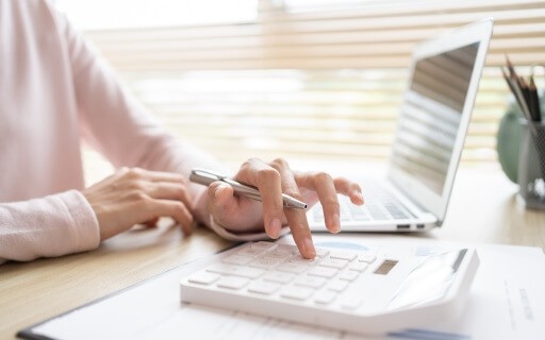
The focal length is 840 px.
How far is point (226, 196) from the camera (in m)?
0.748
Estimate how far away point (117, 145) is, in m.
1.021
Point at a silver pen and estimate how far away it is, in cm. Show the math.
Location: (240, 187)
Opposite edges: (192, 172), (306, 207)
Size in the image = √((306 - 192)² + (207 - 172)²) = 119 px
True size ≈ 11.4 cm
Distance = focal length × true size / size in the image = 840 × 11.4 / 119 = 80.5 cm
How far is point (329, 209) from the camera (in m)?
0.732
